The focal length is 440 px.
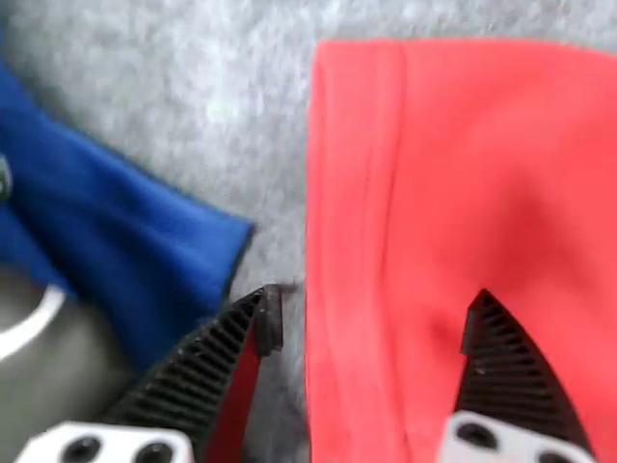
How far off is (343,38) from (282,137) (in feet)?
0.087

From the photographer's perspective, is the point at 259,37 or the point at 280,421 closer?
the point at 259,37

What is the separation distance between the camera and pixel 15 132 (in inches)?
4.13

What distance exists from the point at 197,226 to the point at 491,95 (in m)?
0.078

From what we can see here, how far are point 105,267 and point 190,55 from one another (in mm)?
57

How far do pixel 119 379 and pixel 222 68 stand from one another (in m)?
0.071

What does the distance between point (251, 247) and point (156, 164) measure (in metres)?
0.032

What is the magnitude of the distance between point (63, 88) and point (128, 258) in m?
0.044

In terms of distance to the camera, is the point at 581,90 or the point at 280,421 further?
the point at 280,421

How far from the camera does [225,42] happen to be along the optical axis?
0.335ft

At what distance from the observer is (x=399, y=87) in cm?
10.2

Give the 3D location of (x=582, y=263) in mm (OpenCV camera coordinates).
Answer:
(74, 10, 114)

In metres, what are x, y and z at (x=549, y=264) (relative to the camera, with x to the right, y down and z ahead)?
(0.067, 0.010, 0.116)

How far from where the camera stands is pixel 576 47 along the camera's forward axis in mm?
100

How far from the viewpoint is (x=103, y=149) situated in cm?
10.8

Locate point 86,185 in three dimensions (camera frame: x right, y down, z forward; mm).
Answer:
(-52, -10, 110)

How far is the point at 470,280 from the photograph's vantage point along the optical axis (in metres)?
0.116

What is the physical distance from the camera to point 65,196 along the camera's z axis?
4.30 inches

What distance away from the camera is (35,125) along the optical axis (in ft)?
0.345

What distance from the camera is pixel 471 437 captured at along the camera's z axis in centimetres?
7.5
